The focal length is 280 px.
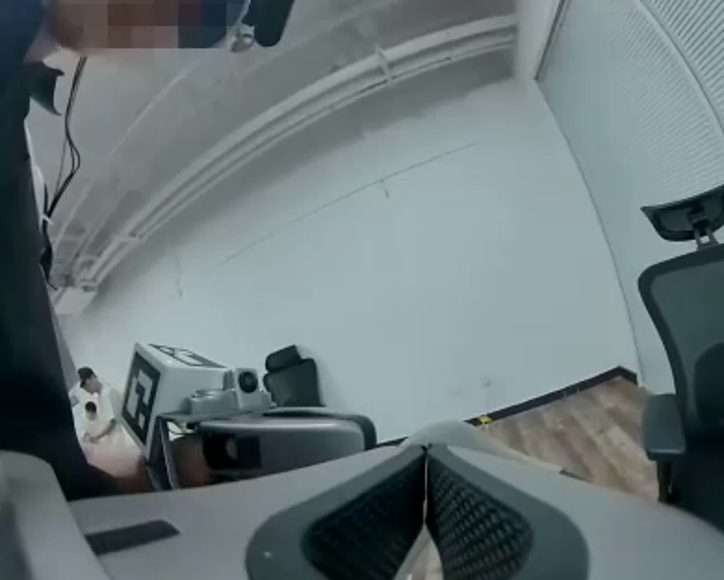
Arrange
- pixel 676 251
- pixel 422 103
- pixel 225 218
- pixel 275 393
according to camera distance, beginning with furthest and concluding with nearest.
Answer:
pixel 225 218, pixel 275 393, pixel 422 103, pixel 676 251

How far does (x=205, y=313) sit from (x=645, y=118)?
3.857m

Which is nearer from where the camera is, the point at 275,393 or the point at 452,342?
the point at 452,342

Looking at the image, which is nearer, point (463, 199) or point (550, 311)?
point (550, 311)

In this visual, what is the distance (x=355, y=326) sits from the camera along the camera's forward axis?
2.365 meters

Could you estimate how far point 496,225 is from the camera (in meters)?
1.913

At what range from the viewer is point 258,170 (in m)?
2.728

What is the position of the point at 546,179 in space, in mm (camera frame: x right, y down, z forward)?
(1335, -869, 1744)

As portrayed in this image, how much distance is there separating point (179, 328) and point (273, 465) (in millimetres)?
3798

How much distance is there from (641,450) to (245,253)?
11.196 feet

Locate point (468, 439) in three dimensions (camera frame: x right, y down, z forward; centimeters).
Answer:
(27.2, 40.5, 65.4)

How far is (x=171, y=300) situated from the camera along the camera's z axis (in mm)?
3278

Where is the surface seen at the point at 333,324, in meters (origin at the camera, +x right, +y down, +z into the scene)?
(-0.250, 0.292, 2.442)

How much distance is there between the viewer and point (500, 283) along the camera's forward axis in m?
1.911

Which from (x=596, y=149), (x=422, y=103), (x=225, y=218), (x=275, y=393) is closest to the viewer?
(x=596, y=149)

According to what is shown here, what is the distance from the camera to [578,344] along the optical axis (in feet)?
5.530

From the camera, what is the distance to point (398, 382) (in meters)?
2.238

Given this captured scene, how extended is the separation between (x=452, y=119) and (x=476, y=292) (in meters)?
1.430

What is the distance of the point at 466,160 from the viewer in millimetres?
1996

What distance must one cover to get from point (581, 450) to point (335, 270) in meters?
2.230

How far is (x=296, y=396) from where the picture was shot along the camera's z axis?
2.354 meters

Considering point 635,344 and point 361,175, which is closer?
point 635,344

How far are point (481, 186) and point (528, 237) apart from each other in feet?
1.723
